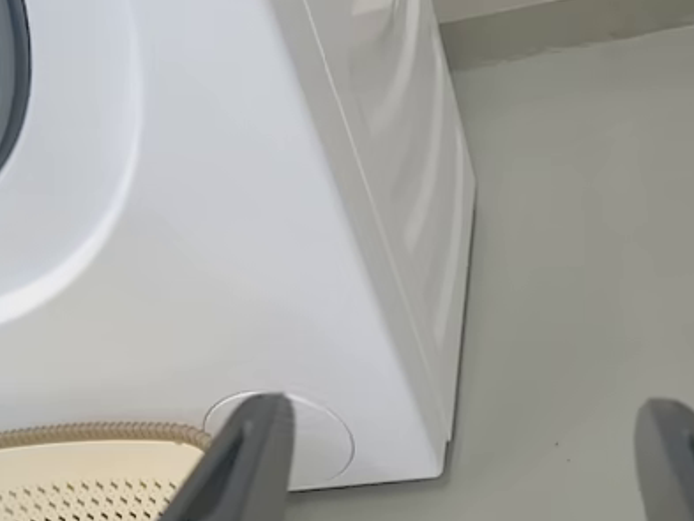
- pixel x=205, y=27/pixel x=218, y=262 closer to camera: Pixel x=205, y=27
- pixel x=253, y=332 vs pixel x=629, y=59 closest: Pixel x=253, y=332
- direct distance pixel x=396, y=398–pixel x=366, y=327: 0.064 m
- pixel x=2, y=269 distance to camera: 0.577 m
